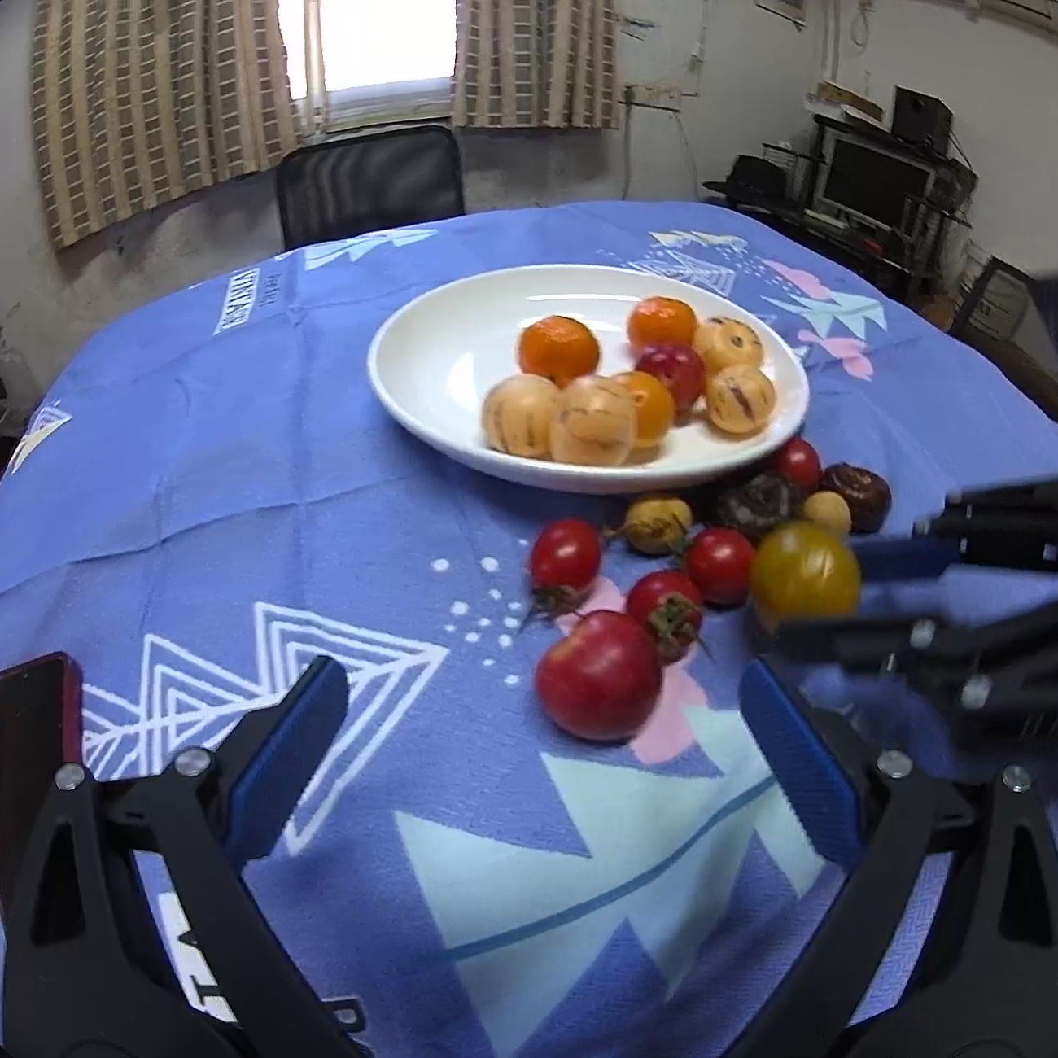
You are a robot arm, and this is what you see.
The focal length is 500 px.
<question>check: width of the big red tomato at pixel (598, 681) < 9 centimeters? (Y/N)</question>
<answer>Y</answer>
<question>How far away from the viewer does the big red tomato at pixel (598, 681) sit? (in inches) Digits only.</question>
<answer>5.5</answer>
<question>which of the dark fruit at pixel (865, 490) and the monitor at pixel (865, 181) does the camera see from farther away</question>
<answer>monitor</answer>
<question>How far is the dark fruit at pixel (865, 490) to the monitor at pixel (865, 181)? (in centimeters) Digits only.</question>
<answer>177.2</answer>
